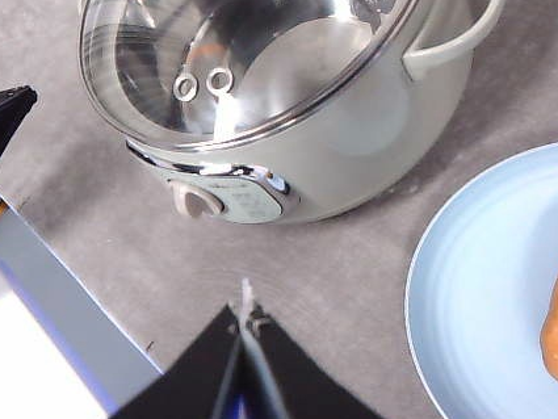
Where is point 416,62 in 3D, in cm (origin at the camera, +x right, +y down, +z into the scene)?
(7.2, -7.8, 31.7)

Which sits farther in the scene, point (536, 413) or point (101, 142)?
point (101, 142)

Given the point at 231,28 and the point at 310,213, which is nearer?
the point at 310,213

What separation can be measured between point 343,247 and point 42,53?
0.415 m

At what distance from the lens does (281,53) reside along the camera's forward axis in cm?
48.4

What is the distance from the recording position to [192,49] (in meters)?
0.468

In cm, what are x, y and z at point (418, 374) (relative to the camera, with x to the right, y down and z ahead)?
(7.9, 9.5, 34.5)

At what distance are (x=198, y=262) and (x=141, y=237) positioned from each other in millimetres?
64

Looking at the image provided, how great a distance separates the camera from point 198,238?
0.469 m

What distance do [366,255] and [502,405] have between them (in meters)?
0.122

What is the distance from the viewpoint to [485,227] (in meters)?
0.379

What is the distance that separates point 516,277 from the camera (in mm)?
363

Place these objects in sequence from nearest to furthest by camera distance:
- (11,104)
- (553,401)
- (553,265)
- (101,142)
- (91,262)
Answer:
1. (553,401)
2. (553,265)
3. (11,104)
4. (91,262)
5. (101,142)

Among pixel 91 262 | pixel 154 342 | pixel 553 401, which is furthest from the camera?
pixel 91 262

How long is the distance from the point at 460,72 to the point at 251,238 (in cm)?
18.7

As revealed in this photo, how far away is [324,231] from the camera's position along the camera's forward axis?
430mm

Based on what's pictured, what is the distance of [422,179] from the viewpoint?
41.5cm

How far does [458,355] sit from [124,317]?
0.838 feet

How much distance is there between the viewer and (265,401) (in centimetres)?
9.4

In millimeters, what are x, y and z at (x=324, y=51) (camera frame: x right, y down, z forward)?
(36, -124, 466)

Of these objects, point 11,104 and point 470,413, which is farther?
point 11,104

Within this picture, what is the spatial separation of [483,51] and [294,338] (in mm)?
243

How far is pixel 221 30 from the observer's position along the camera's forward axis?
1.557 feet
